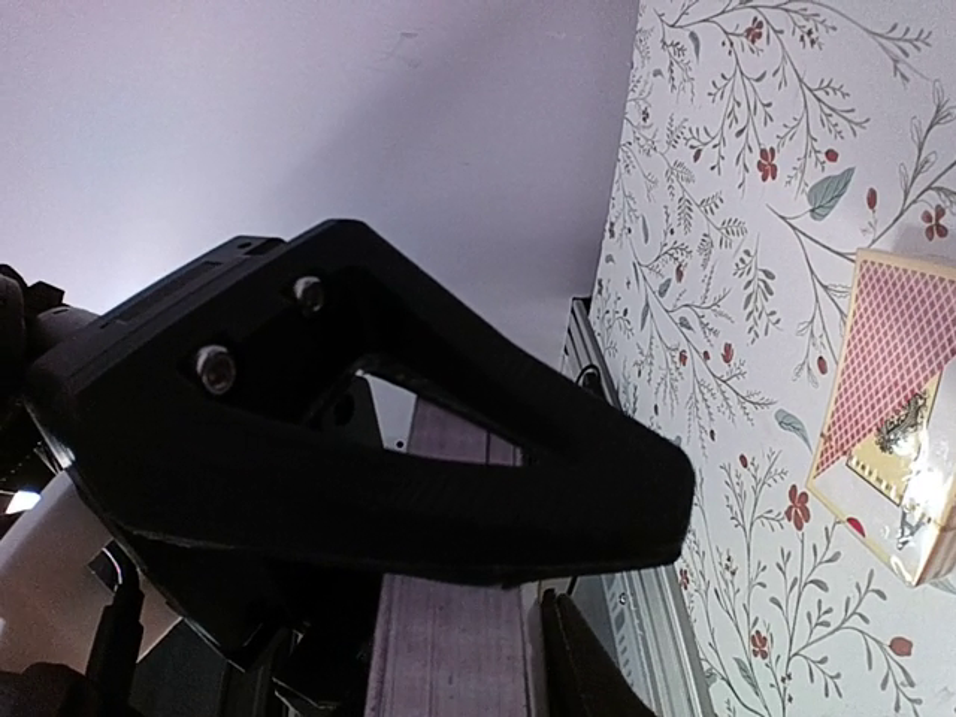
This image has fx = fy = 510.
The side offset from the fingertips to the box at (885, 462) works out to 12.4 cm to the right.
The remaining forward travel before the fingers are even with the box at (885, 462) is 3.3 cm.
